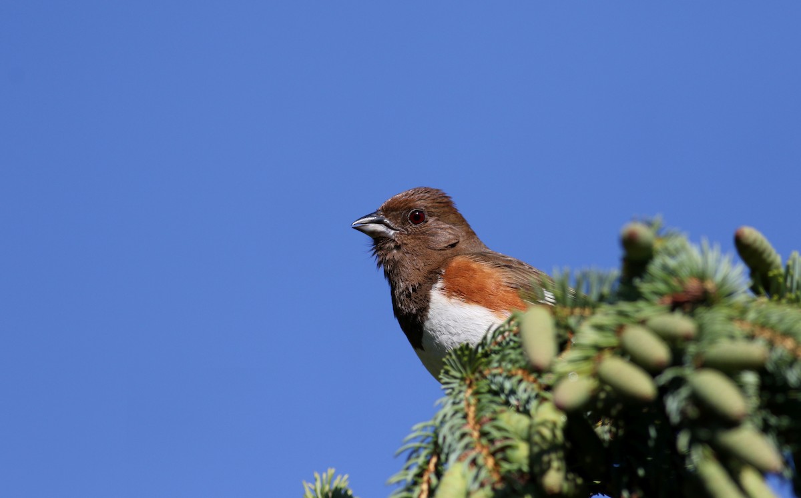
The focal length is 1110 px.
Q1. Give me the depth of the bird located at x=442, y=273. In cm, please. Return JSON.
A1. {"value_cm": 35}

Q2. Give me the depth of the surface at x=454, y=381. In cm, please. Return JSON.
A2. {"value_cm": 20}

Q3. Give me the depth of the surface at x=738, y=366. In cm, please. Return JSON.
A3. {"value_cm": 17}

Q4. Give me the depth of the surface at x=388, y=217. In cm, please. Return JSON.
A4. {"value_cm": 38}

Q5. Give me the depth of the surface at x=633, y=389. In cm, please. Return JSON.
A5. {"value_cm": 17}

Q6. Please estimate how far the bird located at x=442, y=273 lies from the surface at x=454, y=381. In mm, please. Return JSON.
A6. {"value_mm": 148}

